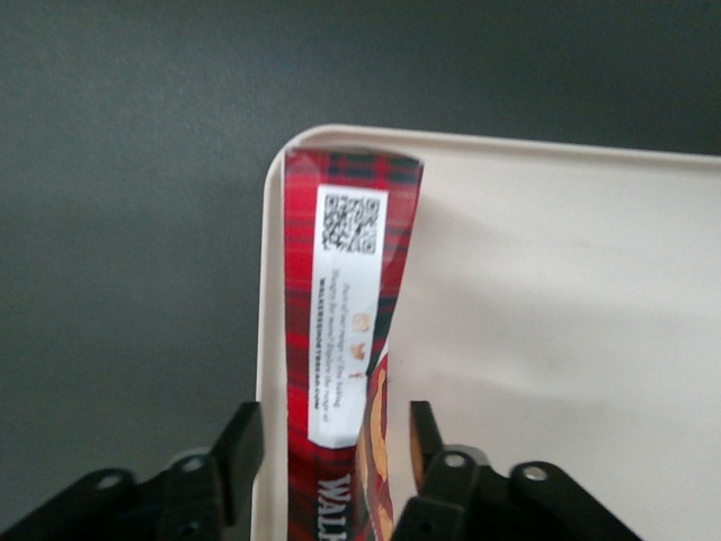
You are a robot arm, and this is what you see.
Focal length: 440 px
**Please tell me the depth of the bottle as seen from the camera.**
This photo doesn't show any bottle.

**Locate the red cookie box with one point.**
[344, 339]

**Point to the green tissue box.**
I can't answer that: there isn't a green tissue box in the photo.

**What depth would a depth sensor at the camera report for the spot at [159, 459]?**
24.5 centimeters

